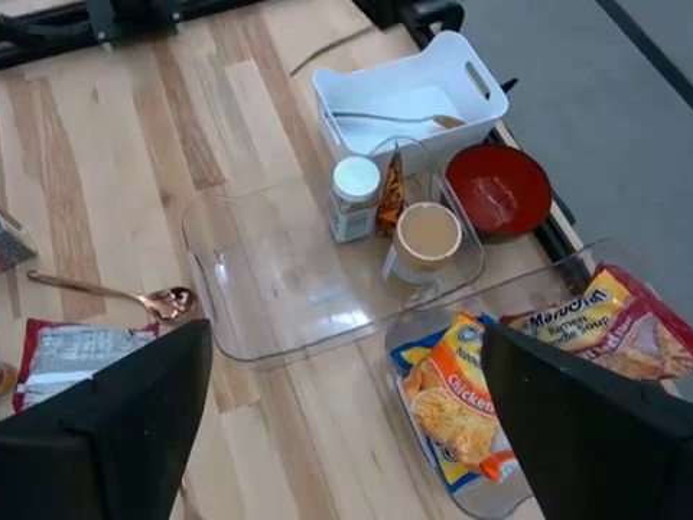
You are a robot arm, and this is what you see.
**Question:** Length of the straight line joining the surface at (172, 260) and the surface at (275, 103)? Write numbers in words.
**Answer:** ten inches

**Question:** How far does the surface at (687, 305) sit from the surface at (55, 217)? Write numbers in words.
**Answer:** sixty-seven inches

**Question:** Guess how far the surface at (55, 217) is from the lens. Write numbers in words.
**Answer:** twenty-one inches

**Question:** Quick one: depth of the surface at (140, 185)? Write numbers in words.
**Answer:** twenty-two inches

**Question:** What's the depth of the surface at (275, 103) in this frame? Write numbers in words.
**Answer:** twenty-five inches

**Question:** Which object has the greater depth, the surface at (611, 198) or the surface at (340, 432)?
**Answer:** the surface at (611, 198)

**Question:** What is the direct line distance between the surface at (611, 198) and the surface at (140, 185)? Write numbers in words.
**Answer:** sixty-two inches

